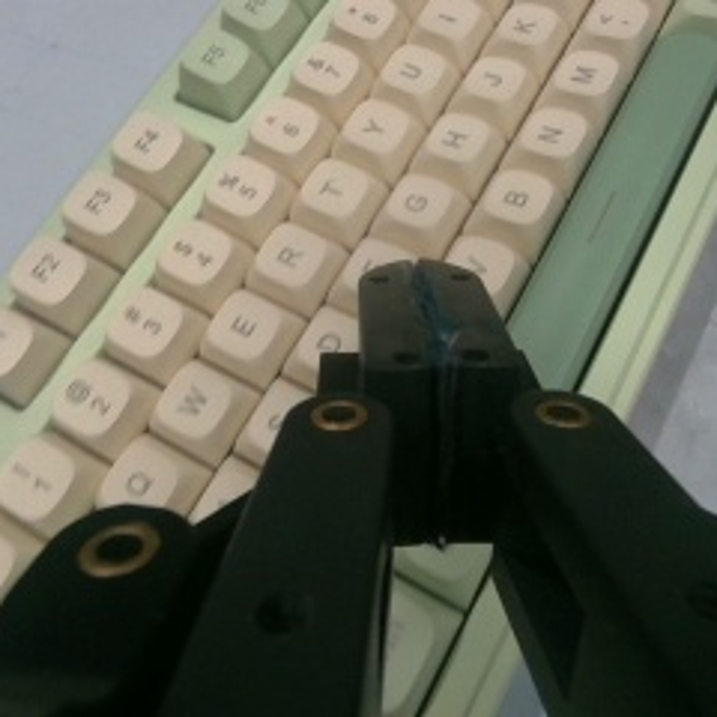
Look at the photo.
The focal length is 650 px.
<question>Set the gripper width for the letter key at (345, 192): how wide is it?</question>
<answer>around 17 mm</answer>
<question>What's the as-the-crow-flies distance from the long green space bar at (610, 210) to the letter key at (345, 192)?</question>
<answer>around 58 mm</answer>
